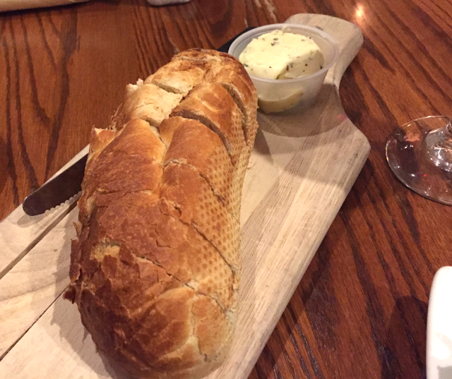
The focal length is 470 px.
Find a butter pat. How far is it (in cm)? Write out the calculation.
Pixel: (282, 56)
Opposite edges: (239, 57), (323, 56)
Size in pixels = √((323 − 239)² + (57 − 56)²) = 84 px
Physical size ≈ 5.4 cm
Depth = focal length × physical size ÷ size in pixels = 470 × 5.4 ÷ 84 = 30.2 cm
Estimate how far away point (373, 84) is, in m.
0.339
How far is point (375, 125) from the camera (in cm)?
31.5
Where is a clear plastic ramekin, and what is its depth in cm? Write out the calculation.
Pixel: (294, 86)
Opposite edges: (259, 99), (327, 34)
Size in pixels = √((327 − 259)² + (99 − 34)²) = 94 px
Physical size ≈ 6.0 cm
Depth = focal length × physical size ÷ size in pixels = 470 × 6.0 ÷ 94 = 30.0 cm
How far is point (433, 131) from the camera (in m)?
0.304
